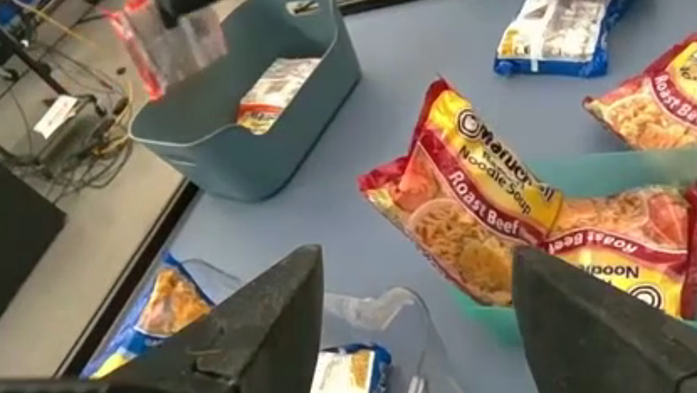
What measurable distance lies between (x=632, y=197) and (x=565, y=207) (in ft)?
0.148

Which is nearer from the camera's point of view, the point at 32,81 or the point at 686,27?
the point at 686,27

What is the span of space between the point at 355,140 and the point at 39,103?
3.632 metres

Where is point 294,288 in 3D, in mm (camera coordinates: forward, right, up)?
(84, -8, -14)

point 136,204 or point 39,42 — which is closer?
point 136,204

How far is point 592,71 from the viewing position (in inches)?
19.94

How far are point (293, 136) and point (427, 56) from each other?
0.198 m

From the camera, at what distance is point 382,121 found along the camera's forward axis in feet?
2.050

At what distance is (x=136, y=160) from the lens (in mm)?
2786

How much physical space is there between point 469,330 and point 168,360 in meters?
0.373

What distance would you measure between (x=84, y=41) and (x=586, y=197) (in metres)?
4.586

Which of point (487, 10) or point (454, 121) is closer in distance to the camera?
point (454, 121)

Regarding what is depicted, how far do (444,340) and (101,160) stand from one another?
9.611 feet

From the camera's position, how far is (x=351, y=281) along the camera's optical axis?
0.495 meters

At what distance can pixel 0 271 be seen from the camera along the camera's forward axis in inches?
95.69

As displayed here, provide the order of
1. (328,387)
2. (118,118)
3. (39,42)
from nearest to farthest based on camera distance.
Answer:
(328,387) → (118,118) → (39,42)

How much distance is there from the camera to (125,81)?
11.458 feet

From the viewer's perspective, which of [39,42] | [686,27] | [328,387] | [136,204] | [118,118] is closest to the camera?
[328,387]

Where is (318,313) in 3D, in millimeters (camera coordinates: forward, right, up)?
(97, -5, -21)

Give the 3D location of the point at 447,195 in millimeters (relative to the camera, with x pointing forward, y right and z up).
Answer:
(342, 63, 1)

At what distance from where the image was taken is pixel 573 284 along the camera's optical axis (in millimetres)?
84

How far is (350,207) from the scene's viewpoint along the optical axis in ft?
1.831

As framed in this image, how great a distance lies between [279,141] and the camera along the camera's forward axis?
602mm
